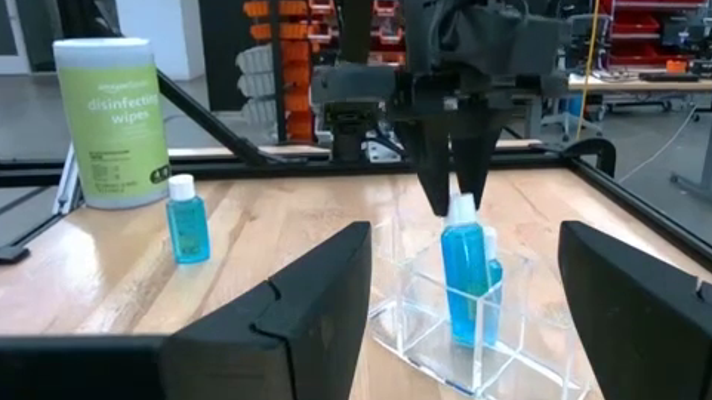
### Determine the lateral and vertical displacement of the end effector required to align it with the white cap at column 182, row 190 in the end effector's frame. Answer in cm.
Left by 24.7 cm, down by 14.1 cm.

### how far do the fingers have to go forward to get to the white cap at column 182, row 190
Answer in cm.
33.7 cm.

